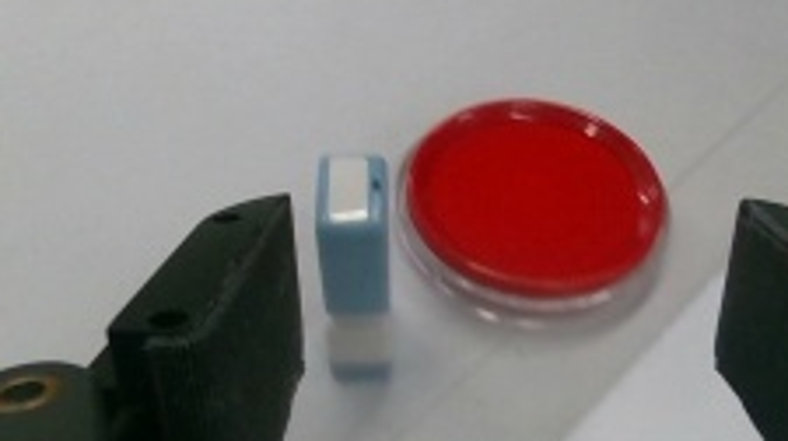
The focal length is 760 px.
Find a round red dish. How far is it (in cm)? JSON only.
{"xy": [537, 208], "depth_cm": 22.0}
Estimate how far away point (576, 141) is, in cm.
23.6
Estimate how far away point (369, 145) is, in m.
0.245
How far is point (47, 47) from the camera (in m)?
0.259
